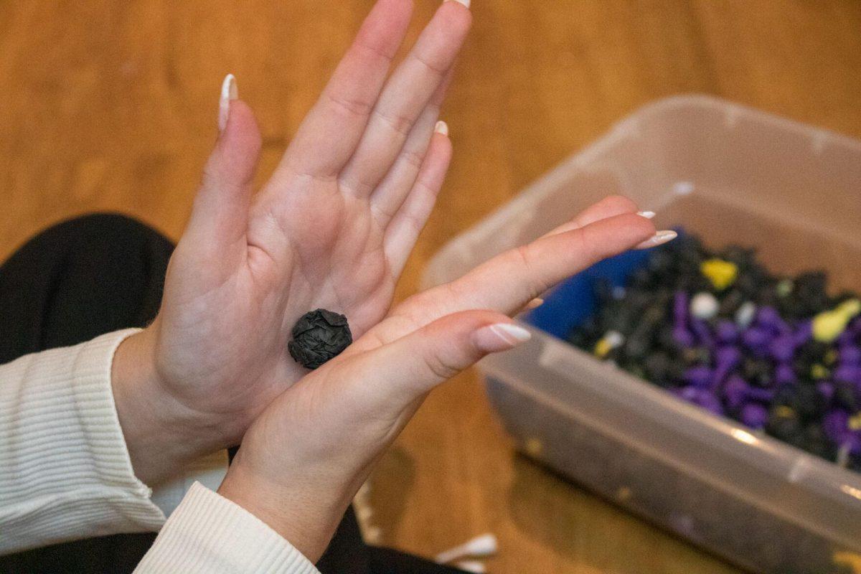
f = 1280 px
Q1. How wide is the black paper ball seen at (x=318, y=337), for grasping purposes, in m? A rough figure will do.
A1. The black paper ball seen at (x=318, y=337): about 0.03 m.

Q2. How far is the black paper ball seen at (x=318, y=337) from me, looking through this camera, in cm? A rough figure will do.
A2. Approximately 52 cm.

